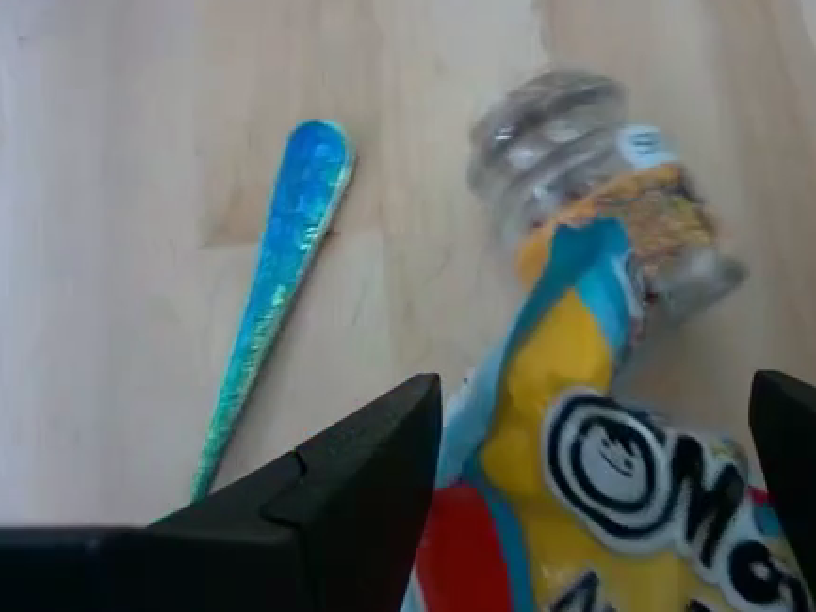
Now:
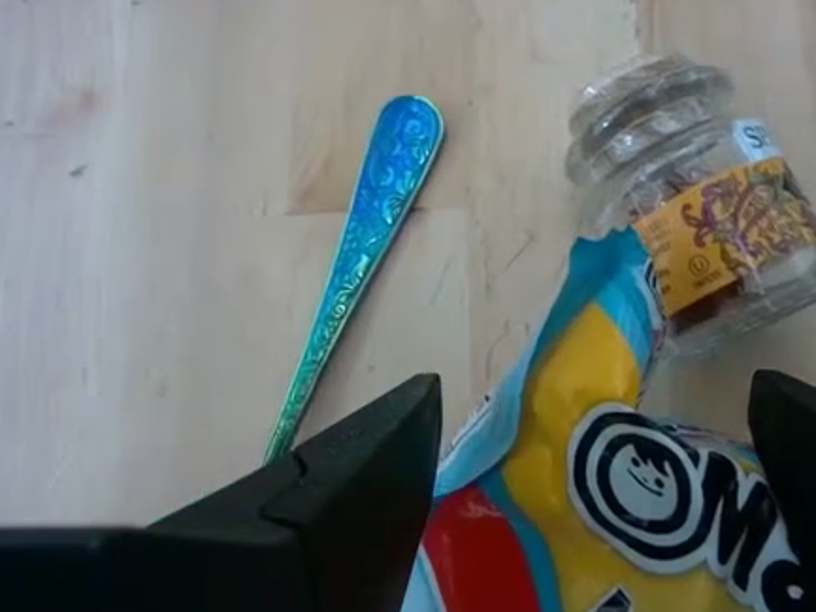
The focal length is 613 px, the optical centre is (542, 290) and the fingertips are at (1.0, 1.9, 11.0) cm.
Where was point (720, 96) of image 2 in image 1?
[611, 105]
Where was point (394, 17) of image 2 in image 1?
[296, 43]
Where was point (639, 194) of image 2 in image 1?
[537, 206]
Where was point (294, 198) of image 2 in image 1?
[204, 232]
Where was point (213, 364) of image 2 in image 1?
[129, 407]
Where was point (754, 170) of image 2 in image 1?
[645, 177]
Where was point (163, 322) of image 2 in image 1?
[71, 368]
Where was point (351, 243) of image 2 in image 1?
[266, 273]
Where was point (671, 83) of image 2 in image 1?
[562, 95]
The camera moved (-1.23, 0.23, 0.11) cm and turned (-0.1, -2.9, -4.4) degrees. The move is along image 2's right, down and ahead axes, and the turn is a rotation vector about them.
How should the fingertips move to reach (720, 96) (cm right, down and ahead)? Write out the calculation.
Same point in image 1: (611, 105)
Lens distortion: small
Corrected for the turn = (611, 105) rotated by (0.1, 2.9, 4.4) degrees = (657, 110)
Shift in x = 657 − 720 = -63 px
Pixels from centre = 657 − 542 = 115 px
Depth = (focal length × move right − pixels from centre × move ahead) ÷ shift = (613 × (-1.23) − 115 × 0.11) ÷ (-63) = (-753.99 − 12.65) ÷ (-63) = -766.64 ÷ (-63) = 12.2 cm
Right of the camera = (x − centre x) × depth ÷ focal length = (720 − 542) × 12.2 ÷ 613 = 3.5 cm
Down from the camera = (y − centre y) × depth ÷ focal length = (96 − 290) × 12.2 ÷ 613 = -3.9 cm
Offset = (right, down, depth) − fingertips = (3.5, -3.9, 12.2) − (1.0, 1.9, 11.0) = (2.5, -5.8, 1.2) cm
Between the fingers? no
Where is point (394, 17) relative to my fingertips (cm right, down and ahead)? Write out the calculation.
Same point in image 1: (296, 43)
Lens distortion: small
Corrected for the turn = (296, 43) rotated by (0.1, 2.9, 4.4) degrees = (350, 30)
Shift in x = 350 − 394 = -44 px
Pixels from centre = 350 − 542 = -192 px
Depth = (focal length × move right − pixels from centre × move ahead) ÷ shift = (613 × (-1.23) − (-192) × 0.11) ÷ (-44) = (-753.99 − (-21.12)) ÷ (-44) = -732.87 ÷ (-44) = 16.7 cm
Right of the camera = (x − centre x) × depth ÷ focal length = (394 − 542) × 16.7 ÷ 613 = -4.0 cm
Down from the camera = (y − centre y) × depth ÷ focal length = (17 − 290) × 16.7 ÷ 613 = -7.4 cm
Offset = (right, down, depth) − fingertips = (-4.0, -7.4, 16.7) − (1.0, 1.9, 11.0) = (-5.0, -9.3, 5.7) cm
Between the fingers? no
